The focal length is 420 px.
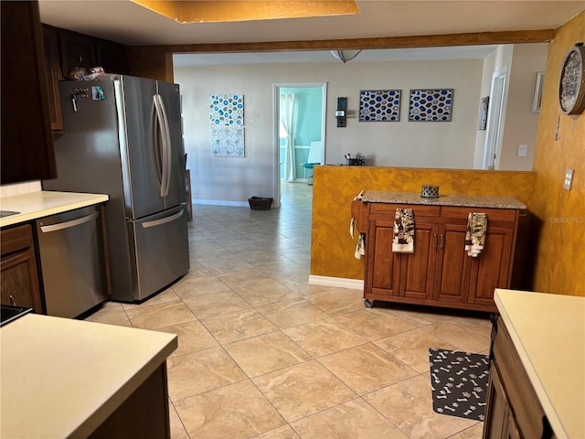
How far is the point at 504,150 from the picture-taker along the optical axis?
4.16 metres

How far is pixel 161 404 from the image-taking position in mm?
1147

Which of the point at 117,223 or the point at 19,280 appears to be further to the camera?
the point at 117,223

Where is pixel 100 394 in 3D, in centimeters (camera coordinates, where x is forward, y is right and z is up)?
(85, -39, -36)

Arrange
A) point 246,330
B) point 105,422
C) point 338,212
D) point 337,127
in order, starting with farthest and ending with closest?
point 337,127, point 338,212, point 246,330, point 105,422

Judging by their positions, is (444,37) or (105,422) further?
(444,37)

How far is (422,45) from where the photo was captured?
3.29 meters

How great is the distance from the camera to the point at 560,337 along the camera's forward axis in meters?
1.18

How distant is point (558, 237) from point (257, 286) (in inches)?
93.4

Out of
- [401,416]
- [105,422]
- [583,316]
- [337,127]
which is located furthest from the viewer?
[337,127]

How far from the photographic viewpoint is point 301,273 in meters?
4.14

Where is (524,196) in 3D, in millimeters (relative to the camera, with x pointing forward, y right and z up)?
(3291, 1828, 184)

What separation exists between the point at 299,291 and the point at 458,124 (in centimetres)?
404

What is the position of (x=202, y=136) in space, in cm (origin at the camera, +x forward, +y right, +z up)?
(741, -160, 147)

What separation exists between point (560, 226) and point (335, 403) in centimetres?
181

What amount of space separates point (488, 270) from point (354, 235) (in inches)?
43.2

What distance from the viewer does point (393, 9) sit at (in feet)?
8.46

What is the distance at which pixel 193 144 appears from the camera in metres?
7.48

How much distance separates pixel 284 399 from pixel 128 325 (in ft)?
4.72

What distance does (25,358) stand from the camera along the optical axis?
0.96 metres

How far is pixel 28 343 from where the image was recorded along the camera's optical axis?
1021 millimetres

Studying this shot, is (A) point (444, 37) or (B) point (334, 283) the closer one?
(A) point (444, 37)

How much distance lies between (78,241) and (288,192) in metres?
6.36
